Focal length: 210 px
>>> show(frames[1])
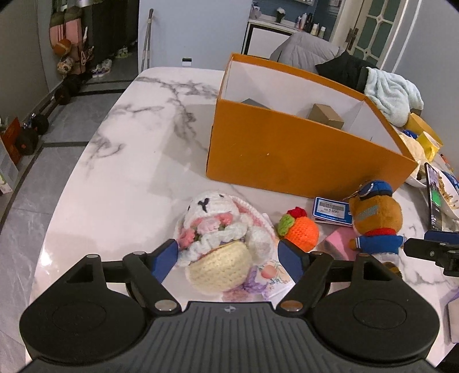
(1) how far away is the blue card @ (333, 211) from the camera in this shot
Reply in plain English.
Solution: Its depth is about 9.0 in.
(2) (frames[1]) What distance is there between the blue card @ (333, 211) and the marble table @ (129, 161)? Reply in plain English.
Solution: Around 10.5 in, point to point.
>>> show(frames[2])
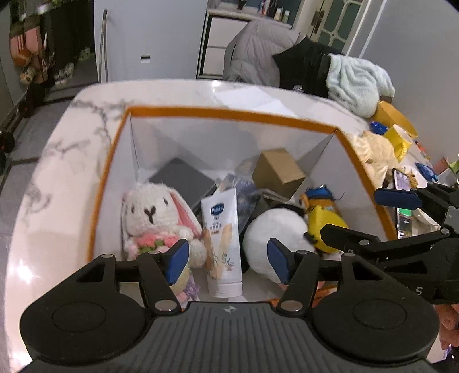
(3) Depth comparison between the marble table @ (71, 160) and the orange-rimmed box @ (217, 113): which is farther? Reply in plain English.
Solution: Probably the marble table.
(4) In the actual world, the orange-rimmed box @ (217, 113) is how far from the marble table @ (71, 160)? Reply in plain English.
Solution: Approximately 9.5 in.
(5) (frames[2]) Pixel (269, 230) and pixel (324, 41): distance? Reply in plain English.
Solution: Roughly 73.2 in.
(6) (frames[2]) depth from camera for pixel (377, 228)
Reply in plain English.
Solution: Close to 7.2 in.
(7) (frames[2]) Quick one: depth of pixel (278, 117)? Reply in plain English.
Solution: The depth is 8.8 in.
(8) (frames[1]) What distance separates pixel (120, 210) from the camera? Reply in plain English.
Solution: 8.1 in or so.
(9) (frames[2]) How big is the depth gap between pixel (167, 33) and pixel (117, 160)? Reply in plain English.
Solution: Pixel (167, 33) sits 36.1 in further back.
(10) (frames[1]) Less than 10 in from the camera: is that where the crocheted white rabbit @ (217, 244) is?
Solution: Yes
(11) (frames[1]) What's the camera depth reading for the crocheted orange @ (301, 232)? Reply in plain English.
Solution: Depth: 7.2 in.
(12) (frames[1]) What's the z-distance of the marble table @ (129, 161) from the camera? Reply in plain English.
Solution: It's roughly 9.8 in from the lens.
